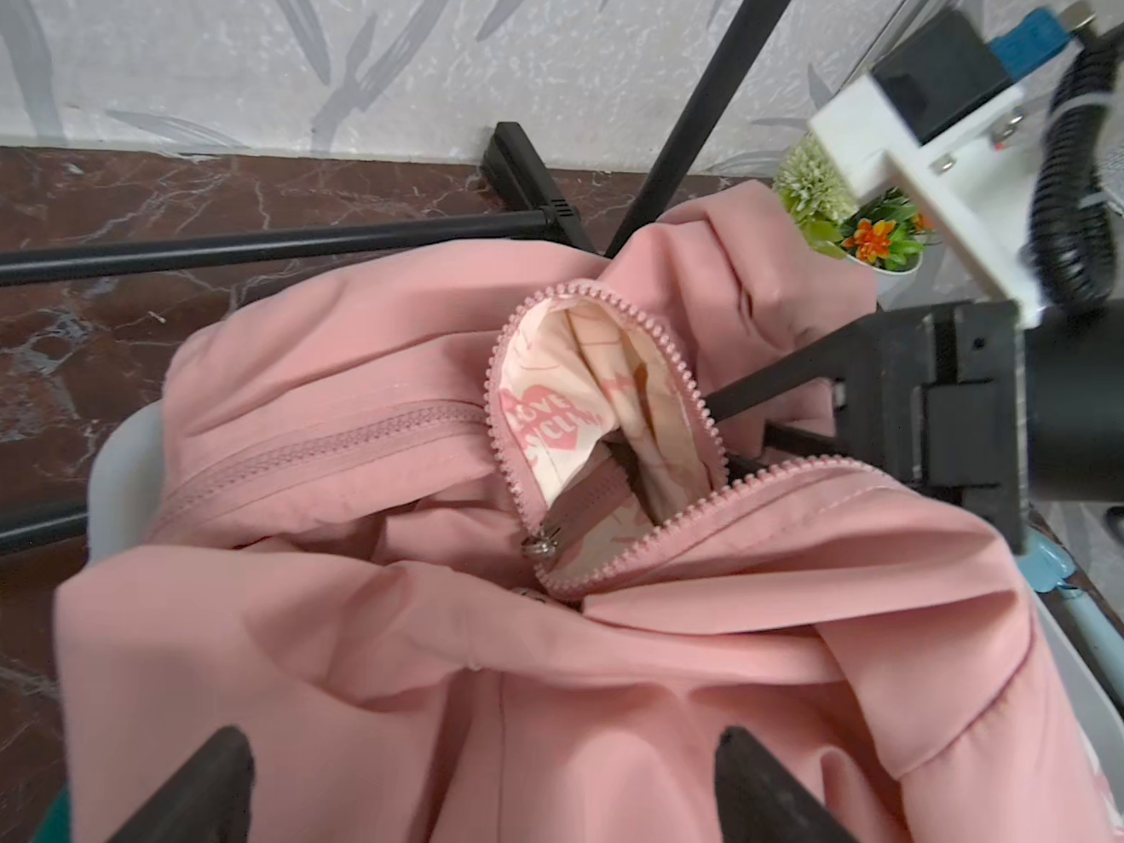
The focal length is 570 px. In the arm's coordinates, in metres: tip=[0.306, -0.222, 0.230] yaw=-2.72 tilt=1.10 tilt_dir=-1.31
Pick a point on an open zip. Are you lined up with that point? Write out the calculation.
Open zip: pixel (691, 387)
Where the gripper would land if lowered vertically: (348, 826)
Gap right in the picture ~ 0.077 m
Gap up in the picture ~ 0.109 m
Picture right, in the arm's axes = (cos(yaw), sin(yaw)) = (cos(-2.72), sin(-2.72)) = (-0.912, -0.409)
Picture up, in the arm's axes = (-sin(yaw), cos(yaw)) = (0.409, -0.912)
Move = gap right * picture right + gap up * picture up = 0.077 * (-0.912, -0.409) + 0.109 * (0.409, -0.912) = (-0.026, -0.131) m
Target = tip + move = (0.306, -0.222) + (-0.026, -0.131) = (0.280, -0.353) m
Distance to move = sqrt((-0.026)**2 + (-0.131)**2) = 0.134 m
Lined up (within 0.02 m)? 0.134 >= 0.02, so no
